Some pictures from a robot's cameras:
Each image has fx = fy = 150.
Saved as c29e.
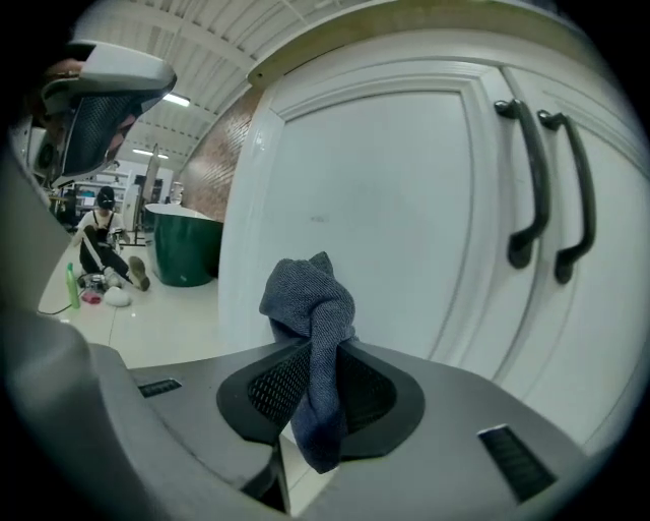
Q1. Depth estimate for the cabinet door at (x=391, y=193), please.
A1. 9.7 cm

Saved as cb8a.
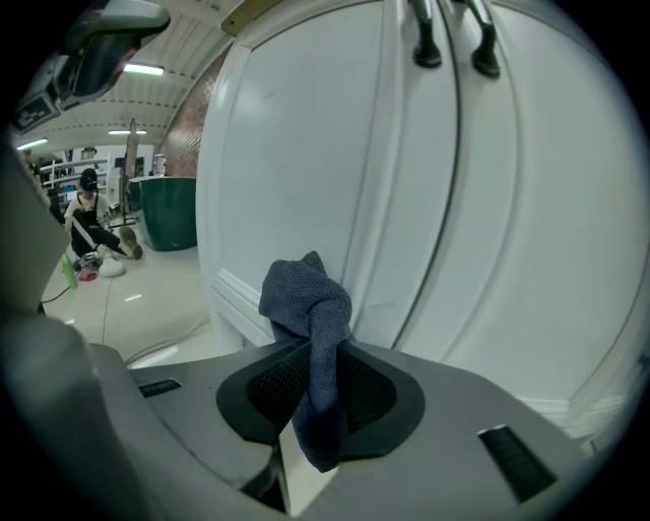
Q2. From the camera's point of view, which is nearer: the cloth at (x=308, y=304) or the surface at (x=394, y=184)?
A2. the surface at (x=394, y=184)

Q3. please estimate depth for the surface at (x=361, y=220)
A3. 9.6 cm

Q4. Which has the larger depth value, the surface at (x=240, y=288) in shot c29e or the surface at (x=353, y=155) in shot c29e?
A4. the surface at (x=240, y=288) in shot c29e

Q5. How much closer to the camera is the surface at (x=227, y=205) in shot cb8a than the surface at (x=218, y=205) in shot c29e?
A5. 121.1 cm

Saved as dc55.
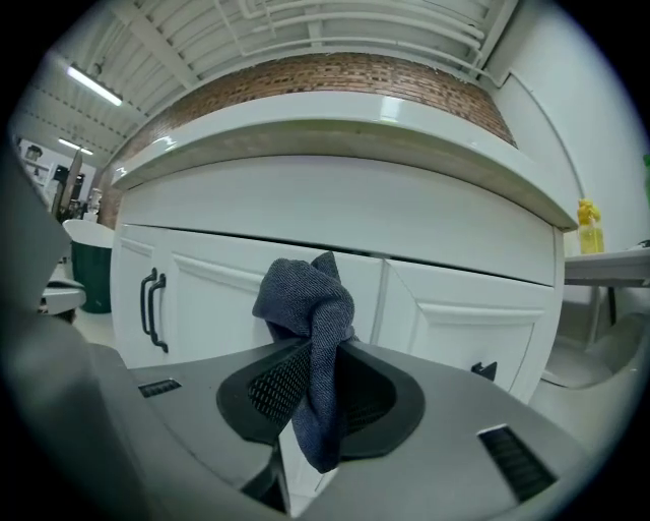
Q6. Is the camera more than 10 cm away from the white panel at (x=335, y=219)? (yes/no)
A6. yes

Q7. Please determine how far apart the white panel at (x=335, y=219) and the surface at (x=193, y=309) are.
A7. 20.0 cm

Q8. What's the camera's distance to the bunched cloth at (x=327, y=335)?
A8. 9.6 cm

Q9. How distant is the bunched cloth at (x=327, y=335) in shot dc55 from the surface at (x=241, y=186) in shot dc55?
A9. 17.1 cm

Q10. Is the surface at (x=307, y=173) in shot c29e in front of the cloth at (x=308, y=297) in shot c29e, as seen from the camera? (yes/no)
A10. no

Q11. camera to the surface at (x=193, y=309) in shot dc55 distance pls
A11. 15.2 cm

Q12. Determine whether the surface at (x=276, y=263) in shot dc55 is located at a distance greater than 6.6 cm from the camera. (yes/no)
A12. yes

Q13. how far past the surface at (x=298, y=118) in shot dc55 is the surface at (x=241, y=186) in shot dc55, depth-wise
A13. 4.7 cm

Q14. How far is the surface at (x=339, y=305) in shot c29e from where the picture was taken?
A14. 10.3 cm

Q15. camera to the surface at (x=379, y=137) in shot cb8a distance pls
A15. 7.7 cm

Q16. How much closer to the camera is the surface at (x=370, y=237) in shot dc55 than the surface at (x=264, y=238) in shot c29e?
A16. 3.8 cm

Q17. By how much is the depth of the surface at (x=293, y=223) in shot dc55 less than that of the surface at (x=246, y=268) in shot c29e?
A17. 4.9 cm

